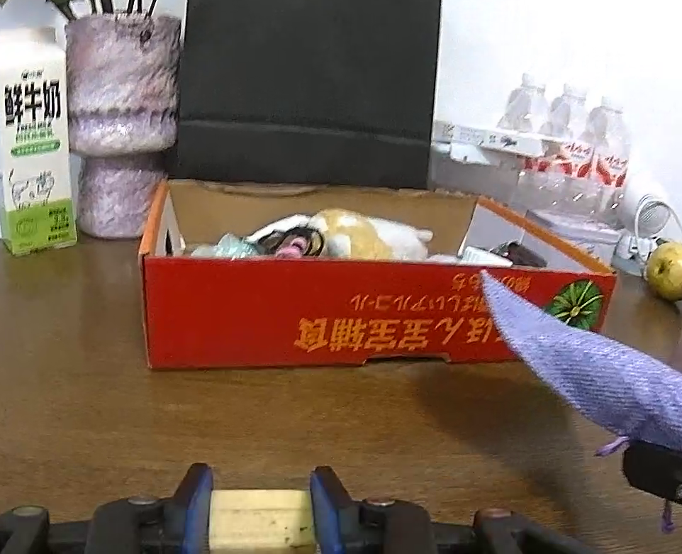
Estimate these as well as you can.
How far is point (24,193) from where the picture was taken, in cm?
Close to 44.9 centimeters.
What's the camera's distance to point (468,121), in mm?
643 millimeters.
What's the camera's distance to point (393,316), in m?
Estimated at 0.317 meters.
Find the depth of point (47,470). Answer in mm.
I'd say 201 millimeters.
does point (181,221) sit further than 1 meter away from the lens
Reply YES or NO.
NO
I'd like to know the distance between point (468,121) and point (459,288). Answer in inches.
I get 15.5 inches.
